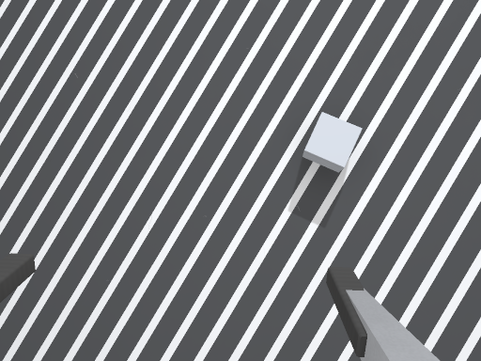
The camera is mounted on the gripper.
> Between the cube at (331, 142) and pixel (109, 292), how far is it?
28.9 cm
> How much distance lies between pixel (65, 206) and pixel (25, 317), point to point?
13.2 cm
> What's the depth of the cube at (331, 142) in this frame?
34.3 cm
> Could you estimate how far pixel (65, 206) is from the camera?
41.6 cm
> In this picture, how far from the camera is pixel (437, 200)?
36.5 cm
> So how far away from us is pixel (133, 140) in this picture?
41.2 cm
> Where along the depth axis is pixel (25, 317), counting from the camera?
41.0 cm
